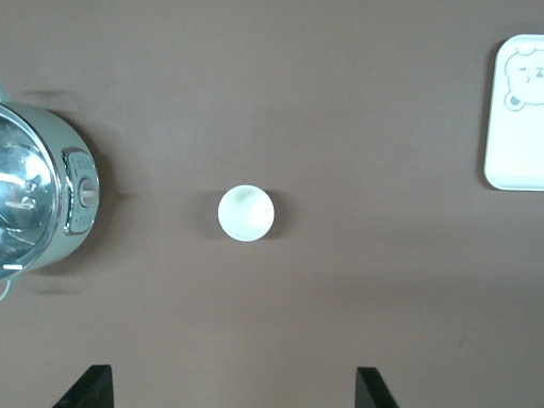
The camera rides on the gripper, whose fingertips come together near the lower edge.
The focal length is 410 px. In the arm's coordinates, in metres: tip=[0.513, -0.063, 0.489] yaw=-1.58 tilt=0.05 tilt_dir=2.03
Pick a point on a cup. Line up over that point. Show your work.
Cup: pixel (246, 207)
Going straight down, the gripper lands at: (267, 238)
Error right in the picture ~ -0.025 m
Error up in the picture ~ 0.054 m
Picture right, in the arm's axes = (cos(yaw), sin(yaw)) = (cos(-1.58), sin(-1.58)) = (-0.009, -1.000)
Picture up, in the arm's axes = (-sin(yaw), cos(yaw)) = (1.000, -0.009)
Move = error right * picture right + error up * picture up = -0.025 * (-0.009, -1.000) + 0.054 * (1.000, -0.009) = (0.054, 0.025) m
Goal = tip + move = (0.513, -0.063) + (0.054, 0.025) = (0.567, -0.038) m
Distance to move = sqrt(0.054**2 + 0.025**2) = 0.060 m
Already lined up (within 0.02 m)? 0.060 >= 0.02, so no
